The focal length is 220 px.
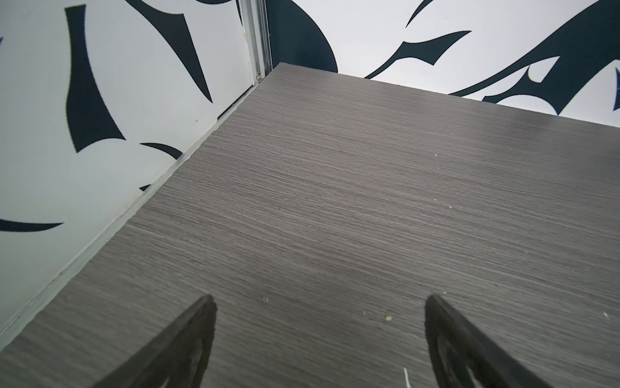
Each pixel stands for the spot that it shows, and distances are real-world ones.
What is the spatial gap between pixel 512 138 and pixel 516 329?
0.817 ft

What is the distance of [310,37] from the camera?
1.332 ft

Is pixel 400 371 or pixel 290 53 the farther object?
pixel 290 53

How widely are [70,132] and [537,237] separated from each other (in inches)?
17.36

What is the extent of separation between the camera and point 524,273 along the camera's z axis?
17.9cm

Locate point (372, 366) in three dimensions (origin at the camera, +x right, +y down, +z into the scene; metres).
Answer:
(0.035, 0.107, 0.137)

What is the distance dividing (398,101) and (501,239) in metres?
0.233

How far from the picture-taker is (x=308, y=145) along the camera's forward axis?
0.276 metres

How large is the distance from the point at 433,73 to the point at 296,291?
1.335 feet

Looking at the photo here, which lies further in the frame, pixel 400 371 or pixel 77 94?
pixel 77 94

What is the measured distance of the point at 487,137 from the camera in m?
0.300

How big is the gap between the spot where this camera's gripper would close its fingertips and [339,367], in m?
0.072

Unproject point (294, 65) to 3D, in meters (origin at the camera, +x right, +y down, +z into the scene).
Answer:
(-0.046, -0.219, 0.423)

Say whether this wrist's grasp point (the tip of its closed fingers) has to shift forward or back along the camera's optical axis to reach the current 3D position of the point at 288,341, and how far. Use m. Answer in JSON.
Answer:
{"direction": "forward", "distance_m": 0.050}

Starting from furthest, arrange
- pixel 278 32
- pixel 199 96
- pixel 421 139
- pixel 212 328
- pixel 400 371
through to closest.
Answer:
1. pixel 278 32
2. pixel 199 96
3. pixel 421 139
4. pixel 400 371
5. pixel 212 328

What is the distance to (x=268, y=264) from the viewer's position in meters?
0.177

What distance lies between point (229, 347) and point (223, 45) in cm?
39.9

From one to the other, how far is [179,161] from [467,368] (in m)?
0.368

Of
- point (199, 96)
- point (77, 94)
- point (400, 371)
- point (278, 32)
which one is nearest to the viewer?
point (400, 371)

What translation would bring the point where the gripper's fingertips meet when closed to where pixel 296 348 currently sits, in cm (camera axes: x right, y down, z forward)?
(-1.3, 4.9, 4.8)

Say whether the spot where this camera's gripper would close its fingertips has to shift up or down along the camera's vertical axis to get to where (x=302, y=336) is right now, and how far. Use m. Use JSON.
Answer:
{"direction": "down", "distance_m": 0.044}

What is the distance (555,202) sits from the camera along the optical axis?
0.753ft

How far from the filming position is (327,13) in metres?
0.375

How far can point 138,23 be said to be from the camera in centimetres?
23.4

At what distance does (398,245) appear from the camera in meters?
0.191

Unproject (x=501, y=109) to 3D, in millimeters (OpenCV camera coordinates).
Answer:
(296, -113, 349)

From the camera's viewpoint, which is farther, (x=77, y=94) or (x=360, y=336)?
(x=77, y=94)
